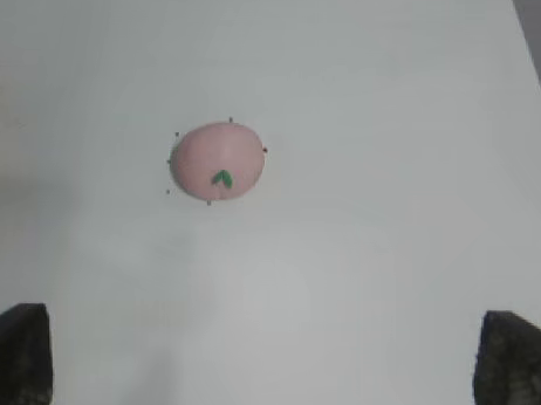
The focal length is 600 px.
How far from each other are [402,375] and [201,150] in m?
0.208

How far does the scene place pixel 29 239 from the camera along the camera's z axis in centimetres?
43.8

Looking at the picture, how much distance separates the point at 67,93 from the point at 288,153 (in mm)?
201

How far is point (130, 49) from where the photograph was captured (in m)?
0.549

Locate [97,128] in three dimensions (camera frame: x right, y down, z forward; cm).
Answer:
(-14.3, -6.2, 49.7)

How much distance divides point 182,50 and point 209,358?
11.47 inches

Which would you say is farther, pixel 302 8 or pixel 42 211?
pixel 302 8

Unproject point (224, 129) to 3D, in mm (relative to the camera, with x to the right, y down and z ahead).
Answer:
(-35, -55, 449)

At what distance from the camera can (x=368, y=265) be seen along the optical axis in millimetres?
430

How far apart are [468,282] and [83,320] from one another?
26.6 centimetres

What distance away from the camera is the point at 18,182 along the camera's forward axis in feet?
1.530

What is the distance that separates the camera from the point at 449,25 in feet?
1.877

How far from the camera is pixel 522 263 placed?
1.418ft

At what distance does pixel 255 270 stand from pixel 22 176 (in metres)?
0.200

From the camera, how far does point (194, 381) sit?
1.260 feet

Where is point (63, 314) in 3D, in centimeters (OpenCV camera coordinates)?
(-13.9, 7.5, 40.7)

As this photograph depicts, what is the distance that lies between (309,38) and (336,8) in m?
0.051

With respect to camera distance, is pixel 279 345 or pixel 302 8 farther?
pixel 302 8

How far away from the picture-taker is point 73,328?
1.319ft

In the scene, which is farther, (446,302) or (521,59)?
(521,59)

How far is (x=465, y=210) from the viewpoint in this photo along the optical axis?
0.457m
